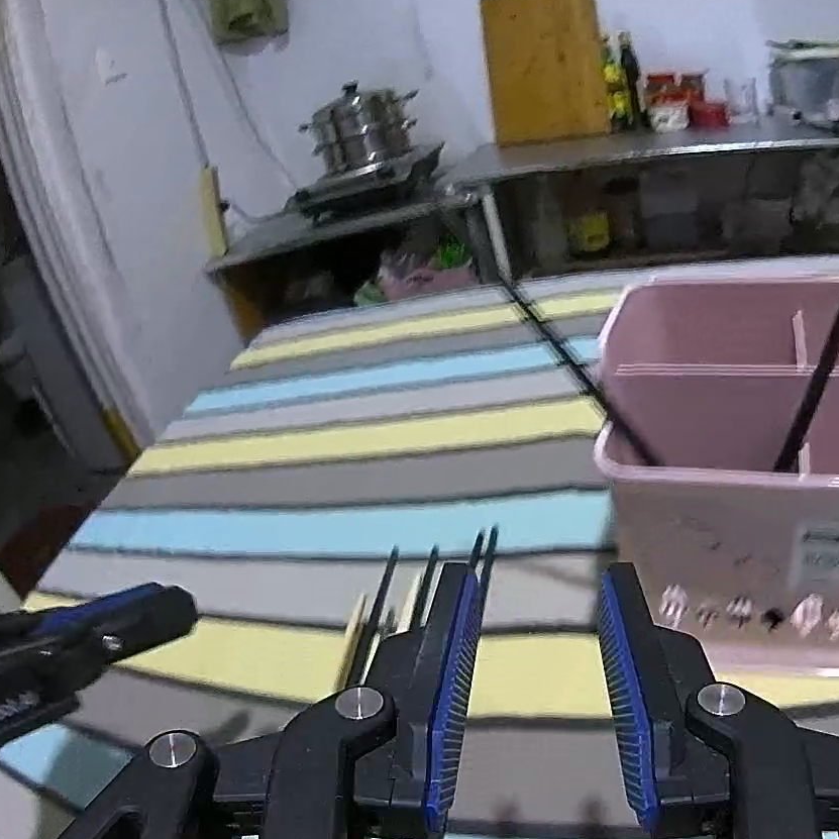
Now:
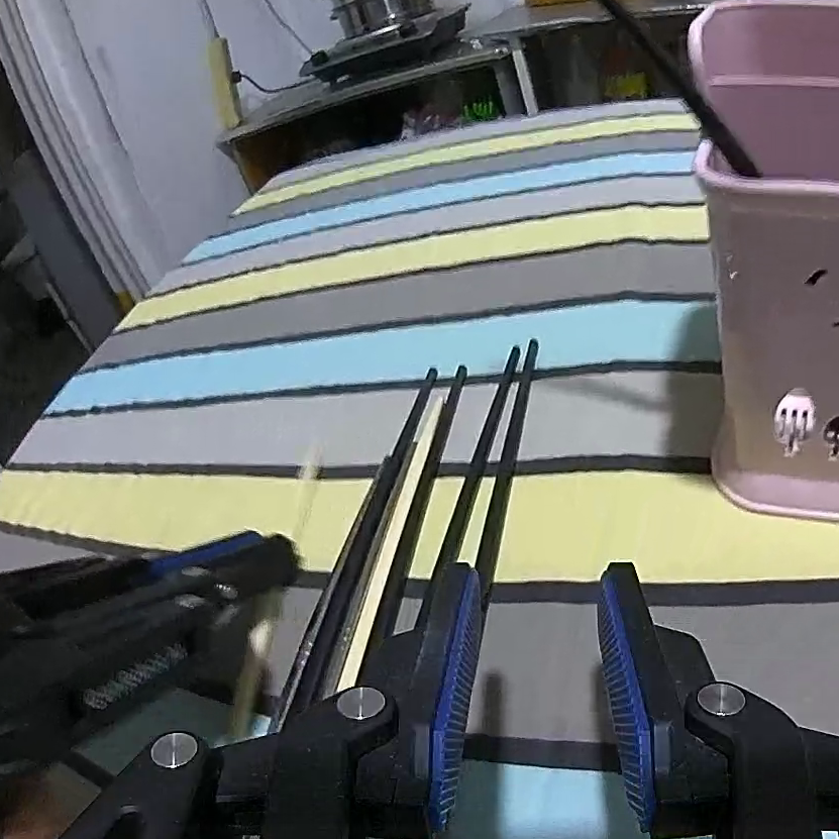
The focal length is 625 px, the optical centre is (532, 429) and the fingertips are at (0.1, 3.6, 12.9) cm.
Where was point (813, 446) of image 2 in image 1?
[688, 621]
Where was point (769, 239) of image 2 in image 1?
[644, 504]
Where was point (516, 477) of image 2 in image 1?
[481, 638]
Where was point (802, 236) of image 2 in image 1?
[665, 502]
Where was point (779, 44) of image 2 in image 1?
[679, 322]
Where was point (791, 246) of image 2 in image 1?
[658, 507]
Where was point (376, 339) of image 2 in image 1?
[362, 516]
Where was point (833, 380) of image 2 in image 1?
[698, 581]
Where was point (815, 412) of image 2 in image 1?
[687, 601]
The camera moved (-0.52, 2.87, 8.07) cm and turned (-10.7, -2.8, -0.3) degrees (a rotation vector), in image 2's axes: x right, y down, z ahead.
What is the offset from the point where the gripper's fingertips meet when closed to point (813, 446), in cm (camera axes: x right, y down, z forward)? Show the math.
Same point in image 1: (688, 621)
Lens distortion: too large to triangulate
Depth ≈ 16.9 cm
Right of the camera ≈ 8.2 cm
Down from the camera ≈ 0.5 cm
From the fingertips = (right, down, depth) - fingertips = (8.2, 0.5, 16.9) - (0.1, 3.6, 12.9) = (8.1, -3.1, 4.0) cm
Between the fingers? no
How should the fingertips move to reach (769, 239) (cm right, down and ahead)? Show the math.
Same point in image 1: (644, 504)
Lens distortion: too large to triangulate
Depth ≈ 12.8 cm
Right of the camera ≈ 5.3 cm
Down from the camera ≈ -4.3 cm
From the fingertips = (right, down, depth) - fingertips = (5.3, -4.3, 12.8) - (0.1, 3.6, 12.9) = (5.2, -7.9, -0.1) cm
Between the fingers? no
